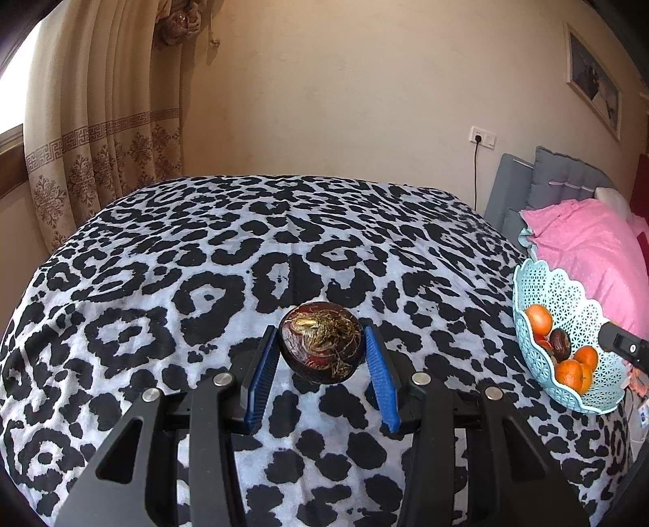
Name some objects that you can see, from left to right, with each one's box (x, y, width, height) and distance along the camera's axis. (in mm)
dark brown fruit: [278, 302, 87, 82], 105 mm
white wall socket: [469, 126, 27, 24], 990 mm

